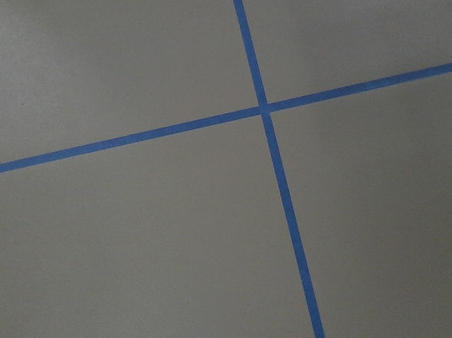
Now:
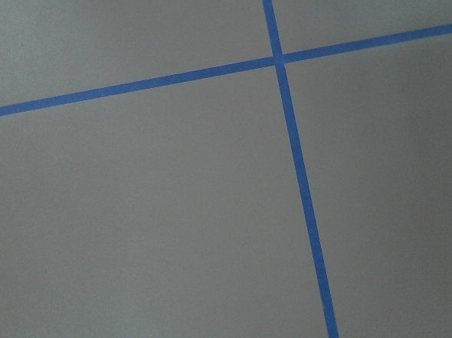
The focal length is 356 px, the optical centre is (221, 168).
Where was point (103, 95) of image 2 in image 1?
[99, 149]
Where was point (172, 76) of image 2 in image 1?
[165, 128]
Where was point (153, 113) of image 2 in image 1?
[147, 164]
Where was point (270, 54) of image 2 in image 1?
[257, 104]
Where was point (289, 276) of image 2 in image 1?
[283, 318]
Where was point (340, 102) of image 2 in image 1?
[325, 147]
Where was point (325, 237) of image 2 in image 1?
[316, 278]
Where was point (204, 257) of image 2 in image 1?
[201, 302]
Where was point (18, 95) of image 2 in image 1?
[19, 152]
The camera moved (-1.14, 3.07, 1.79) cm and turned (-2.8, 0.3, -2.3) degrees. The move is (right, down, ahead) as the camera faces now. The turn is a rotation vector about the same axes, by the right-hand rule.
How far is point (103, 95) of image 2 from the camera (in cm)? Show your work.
Same point in image 1: (99, 149)
Lens distortion: small
Without the rotation = (99, 149) rotated by (2.8, -0.3, 2.3) degrees = (98, 126)
Disparity in y = 126 - 95 = 31 px
Pixels from centre = 126 - 168 = -42 px
Depth = (focal length × move down - pixels from centre × move ahead) / disparity = (356 × 3.07 - (-42) × 1.79) / 31 = (1092.92 - (-75.18)) / 31 = 1168.1 / 31 = 37.7 cm
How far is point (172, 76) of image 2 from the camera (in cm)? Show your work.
Same point in image 1: (165, 128)
Lens distortion: small
Without the rotation = (165, 128) rotated by (2.8, -0.3, 2.3) degrees = (165, 108)
Disparity in y = 108 - 76 = 32 px
Pixels from centre = 108 - 168 = -60 px
Depth = (focal length × move down - pixels from centre × move ahead) / disparity = (356 × 3.07 - (-60) × 1.79) / 32 = (1092.92 - (-107.4)) / 32 = 1200.32 / 32 = 37.5 cm
